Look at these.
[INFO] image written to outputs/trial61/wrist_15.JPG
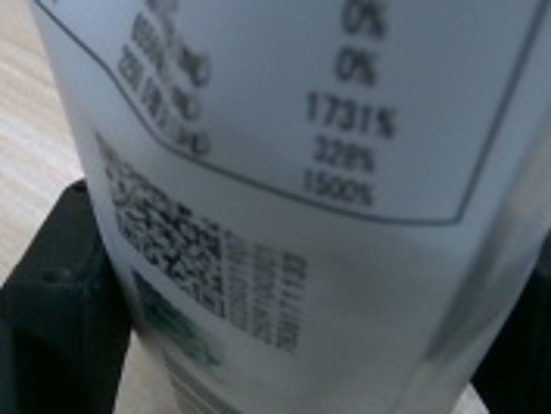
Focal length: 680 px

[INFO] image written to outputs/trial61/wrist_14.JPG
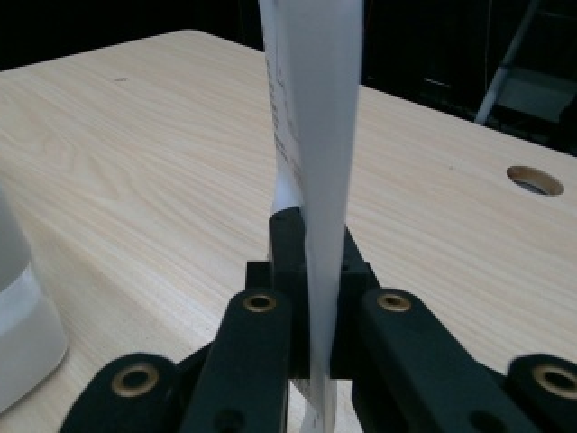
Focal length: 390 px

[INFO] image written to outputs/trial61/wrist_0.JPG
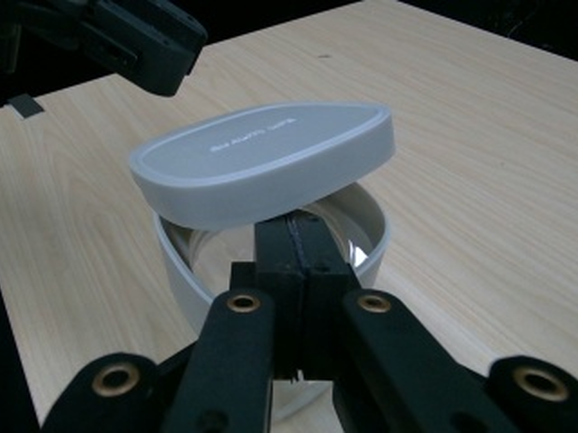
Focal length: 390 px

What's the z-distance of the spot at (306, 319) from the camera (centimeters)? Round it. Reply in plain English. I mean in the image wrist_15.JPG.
I'd estimate 6 cm.
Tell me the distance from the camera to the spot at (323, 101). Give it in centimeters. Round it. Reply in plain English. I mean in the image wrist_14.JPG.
Depth: 6 cm.
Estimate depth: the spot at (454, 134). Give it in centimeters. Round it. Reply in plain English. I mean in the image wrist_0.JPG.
Maybe 36 cm.
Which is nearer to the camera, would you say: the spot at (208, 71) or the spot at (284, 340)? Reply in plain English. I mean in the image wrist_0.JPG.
The spot at (284, 340), by the look of it.
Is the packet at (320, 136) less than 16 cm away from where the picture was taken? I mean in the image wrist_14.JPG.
yes
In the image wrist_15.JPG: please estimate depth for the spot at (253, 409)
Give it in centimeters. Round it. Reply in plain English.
The spot at (253, 409) sits about 8 cm away.
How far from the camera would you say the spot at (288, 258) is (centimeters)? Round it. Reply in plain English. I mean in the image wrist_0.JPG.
Maybe 8 cm.
